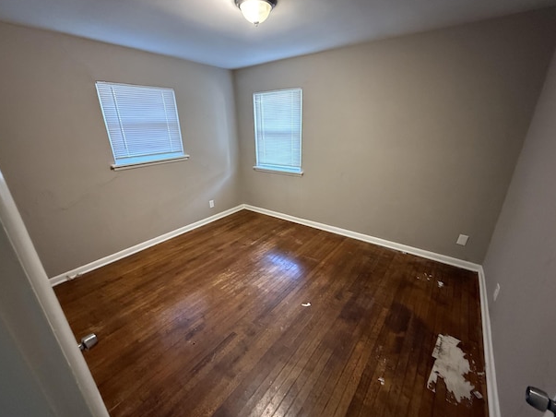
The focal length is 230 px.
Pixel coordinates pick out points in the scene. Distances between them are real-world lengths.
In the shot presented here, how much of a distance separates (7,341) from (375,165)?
298cm

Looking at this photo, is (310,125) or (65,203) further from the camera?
(310,125)

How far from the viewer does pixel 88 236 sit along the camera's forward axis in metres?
2.58

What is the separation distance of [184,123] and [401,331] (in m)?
3.37

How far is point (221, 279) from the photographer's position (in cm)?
243

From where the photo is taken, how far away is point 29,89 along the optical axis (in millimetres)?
2050

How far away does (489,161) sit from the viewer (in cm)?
215

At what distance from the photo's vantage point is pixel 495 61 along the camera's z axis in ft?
6.35

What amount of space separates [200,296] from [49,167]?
6.15 ft

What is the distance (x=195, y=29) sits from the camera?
207 centimetres

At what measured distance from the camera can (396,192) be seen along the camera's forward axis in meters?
2.73

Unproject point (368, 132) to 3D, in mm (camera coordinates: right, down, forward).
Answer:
(1065, -894, 2733)

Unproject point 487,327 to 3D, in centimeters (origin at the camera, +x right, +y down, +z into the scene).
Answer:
(157, 89, 173)

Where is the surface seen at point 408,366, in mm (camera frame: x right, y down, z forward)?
(867, 1045, 1538)

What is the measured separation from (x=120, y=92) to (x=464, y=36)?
11.1ft

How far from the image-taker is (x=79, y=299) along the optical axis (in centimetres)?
219

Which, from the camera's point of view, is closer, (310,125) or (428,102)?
(428,102)

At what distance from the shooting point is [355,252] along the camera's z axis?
2.87m

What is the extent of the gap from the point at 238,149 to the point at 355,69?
7.15 feet

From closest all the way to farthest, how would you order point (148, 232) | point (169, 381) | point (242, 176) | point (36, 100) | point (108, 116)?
point (169, 381), point (36, 100), point (108, 116), point (148, 232), point (242, 176)

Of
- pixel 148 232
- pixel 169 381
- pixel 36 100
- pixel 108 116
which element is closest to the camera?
pixel 169 381

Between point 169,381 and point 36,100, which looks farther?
point 36,100

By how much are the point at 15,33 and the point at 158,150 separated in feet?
4.65
